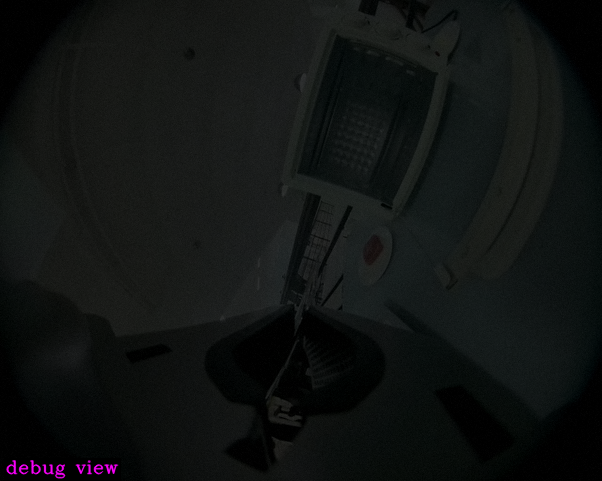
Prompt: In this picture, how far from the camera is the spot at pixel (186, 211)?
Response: around 243 cm

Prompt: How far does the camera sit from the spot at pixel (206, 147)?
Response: around 230 cm

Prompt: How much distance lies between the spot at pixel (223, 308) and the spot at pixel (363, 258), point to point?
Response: around 345 cm

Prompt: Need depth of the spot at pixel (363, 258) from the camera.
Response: around 36 cm

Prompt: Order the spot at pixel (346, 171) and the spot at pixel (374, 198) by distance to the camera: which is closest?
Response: the spot at pixel (374, 198)

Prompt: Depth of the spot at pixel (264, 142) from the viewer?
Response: around 374 cm

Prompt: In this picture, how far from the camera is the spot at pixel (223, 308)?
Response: around 277 cm

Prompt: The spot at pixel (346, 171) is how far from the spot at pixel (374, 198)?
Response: around 25 cm

